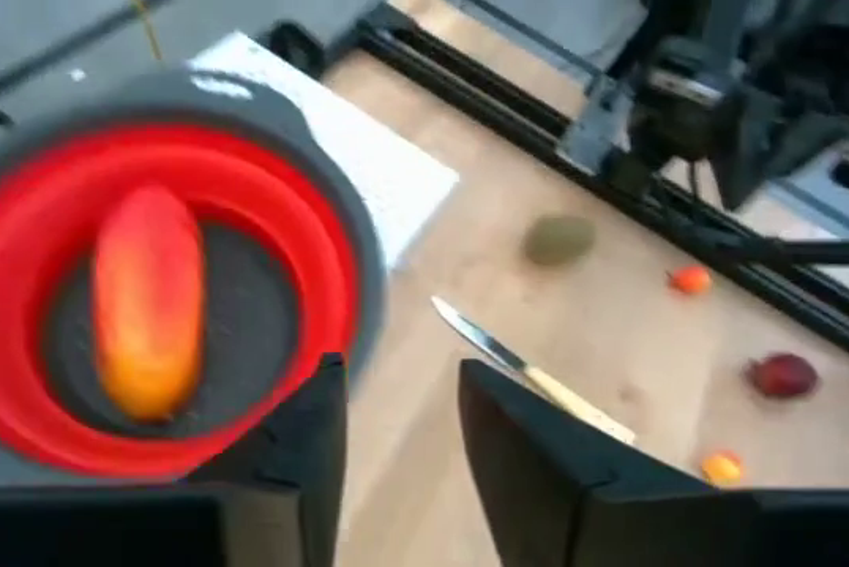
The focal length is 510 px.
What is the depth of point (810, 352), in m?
0.567
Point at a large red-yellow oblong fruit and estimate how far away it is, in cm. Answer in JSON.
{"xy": [150, 256], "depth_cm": 25.0}
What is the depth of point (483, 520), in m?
0.411
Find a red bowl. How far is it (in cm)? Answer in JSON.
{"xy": [24, 234], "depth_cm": 25.2}
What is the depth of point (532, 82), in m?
0.686
